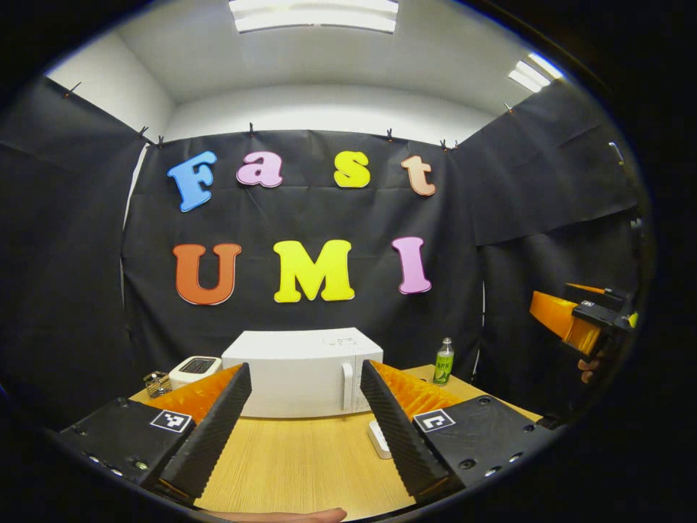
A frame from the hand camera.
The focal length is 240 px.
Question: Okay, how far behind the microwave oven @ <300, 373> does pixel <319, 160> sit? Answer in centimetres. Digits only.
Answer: 59.4

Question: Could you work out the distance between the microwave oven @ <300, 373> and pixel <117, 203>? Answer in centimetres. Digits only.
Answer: 118.6

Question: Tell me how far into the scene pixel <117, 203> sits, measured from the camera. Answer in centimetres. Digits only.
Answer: 66.0

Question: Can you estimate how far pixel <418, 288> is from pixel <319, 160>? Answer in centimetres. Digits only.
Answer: 84.9

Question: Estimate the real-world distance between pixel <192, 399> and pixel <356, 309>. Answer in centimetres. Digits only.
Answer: 91.1

